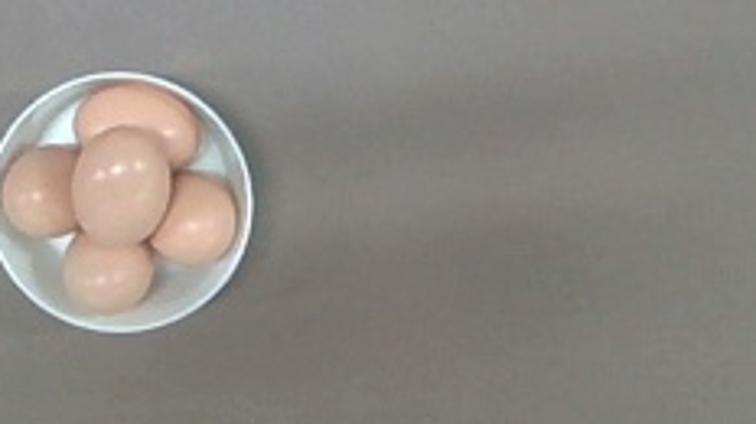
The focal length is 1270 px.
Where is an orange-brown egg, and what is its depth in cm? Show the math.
Location: (151, 109)
Endpoints: (82, 104), (199, 135)
Apparent size = sqrt((199 - 82)^2 + (135 - 104)^2) = 121 px
Physical size ≈ 5.4 cm
Distance from the camera = focal length * physical size / apparent size = 1270 * 5.4 / 121 = 56.7 cm
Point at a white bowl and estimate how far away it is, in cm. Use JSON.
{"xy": [187, 288], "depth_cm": 57.9}
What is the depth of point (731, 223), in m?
0.625
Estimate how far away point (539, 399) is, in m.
0.632
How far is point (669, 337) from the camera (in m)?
0.631
